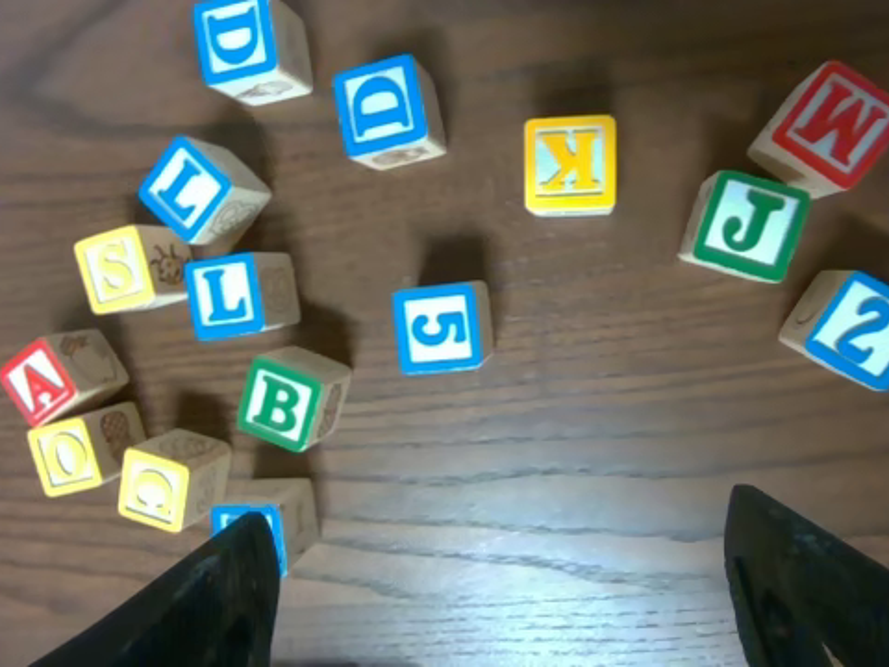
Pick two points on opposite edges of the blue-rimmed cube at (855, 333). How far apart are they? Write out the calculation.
True size ≈ 3.1 cm
Edges: (835, 372), (882, 283)
Size in the image = √((882 - 835)² + (372 - 283)²) = 101 px
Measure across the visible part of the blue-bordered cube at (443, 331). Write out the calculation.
True size ≈ 3.1 cm
Edges: (439, 285), (448, 372)
Size in the image = √((448 - 439)² + (372 - 285)²) = 87 px
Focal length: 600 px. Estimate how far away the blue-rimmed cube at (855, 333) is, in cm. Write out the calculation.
Depth = focal length × true size / size in the image = 600 × 3.1 / 101 = 18.4 cm
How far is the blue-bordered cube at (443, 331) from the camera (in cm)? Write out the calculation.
Depth = focal length × true size / size in the image = 600 × 3.1 / 87 = 21.4 cm
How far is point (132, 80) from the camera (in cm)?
25.8
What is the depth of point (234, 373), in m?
0.264
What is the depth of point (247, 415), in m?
0.231
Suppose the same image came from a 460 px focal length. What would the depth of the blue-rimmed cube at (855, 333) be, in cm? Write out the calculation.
Depth = focal length × true size / size in the image = 460 × 3.1 / 101 = 14.1 cm
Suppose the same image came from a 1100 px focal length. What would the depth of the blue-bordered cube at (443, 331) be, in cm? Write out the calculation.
Depth = focal length × true size / size in the image = 1100 × 3.1 / 87 = 39.2 cm
